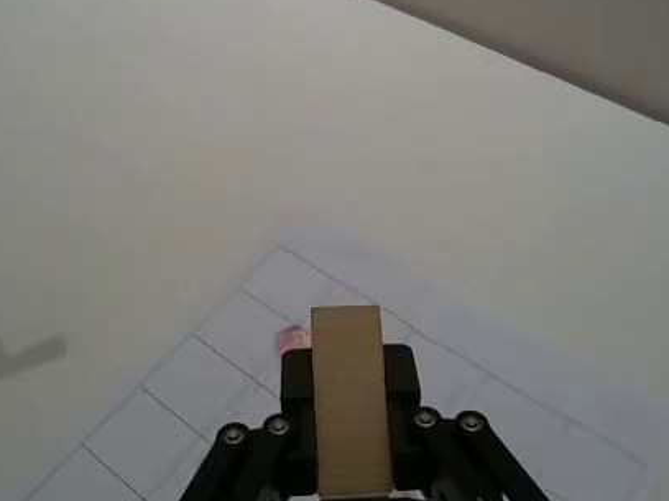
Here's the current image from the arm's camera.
Question: i need the depth for point (587, 283)
(Unit: mm) Just the number.
Answer: 321

Question: Can you tell me whether point (562, 184) or point (314, 408) is closer to the camera?
Answer: point (314, 408)

Question: Depth estimate for point (51, 327), please. (Unit: mm) Just the number.
Answer: 310

Question: distance from camera to point (490, 158) (mm)? Just the number.
Answer: 365

Question: How far off is point (122, 9) from whoever took this picture (mm)? Just the number.
Answer: 448

